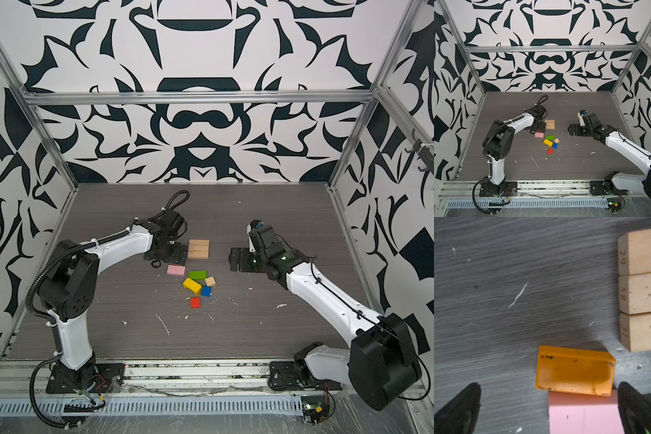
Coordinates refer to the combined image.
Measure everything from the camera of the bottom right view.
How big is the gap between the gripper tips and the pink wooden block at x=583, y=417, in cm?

Distance is 4.4 cm.

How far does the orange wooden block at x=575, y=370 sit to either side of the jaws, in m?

For the orange wooden block at x=575, y=370: 0.022 m to the right.

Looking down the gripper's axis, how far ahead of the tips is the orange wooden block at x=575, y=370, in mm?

14 mm or so.

